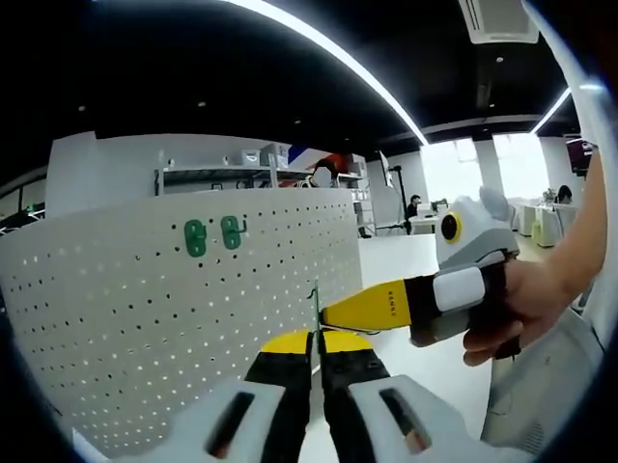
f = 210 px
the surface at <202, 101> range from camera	1.9 m
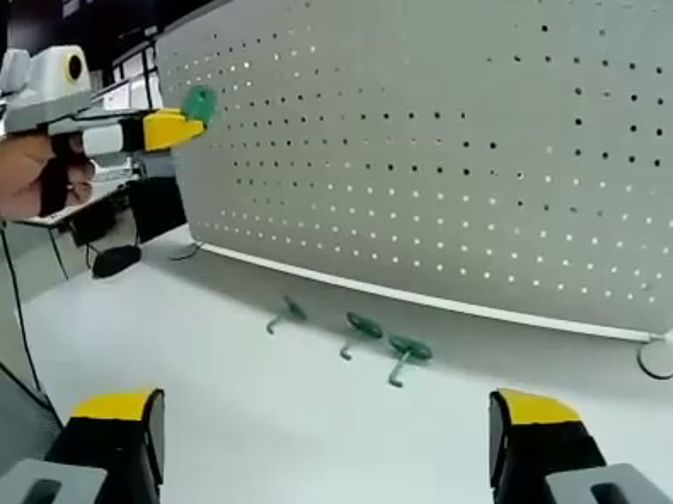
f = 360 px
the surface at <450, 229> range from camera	0.3 m
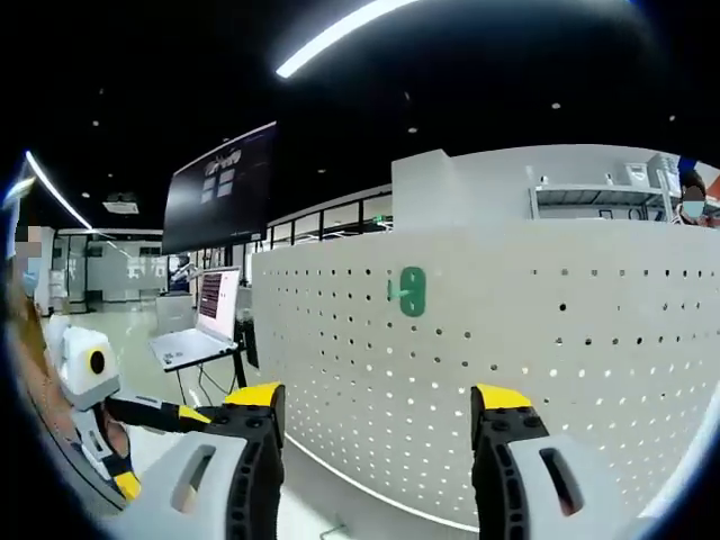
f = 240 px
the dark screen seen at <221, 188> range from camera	0.6 m
